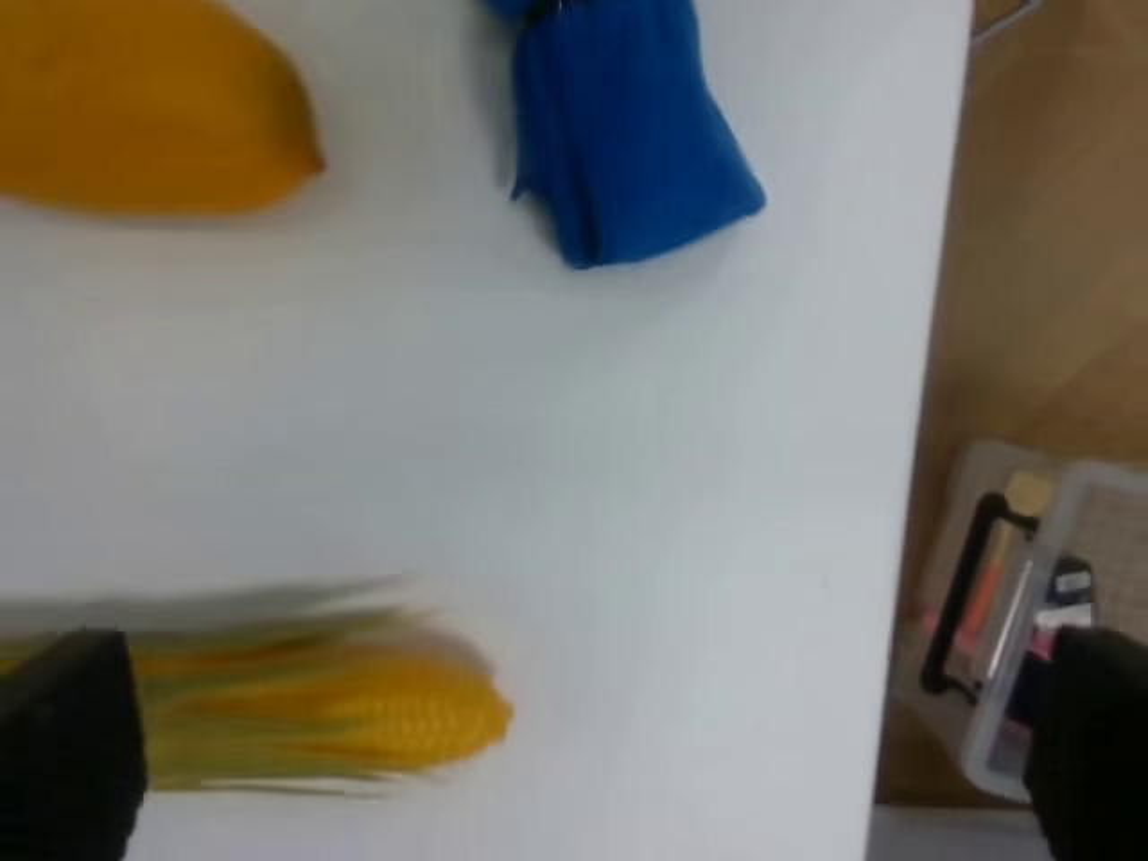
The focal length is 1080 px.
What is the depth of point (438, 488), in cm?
35.9
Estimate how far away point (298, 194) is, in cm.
34.4
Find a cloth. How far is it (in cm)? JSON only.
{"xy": [632, 156], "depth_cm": 29.2}
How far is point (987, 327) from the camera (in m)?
1.114
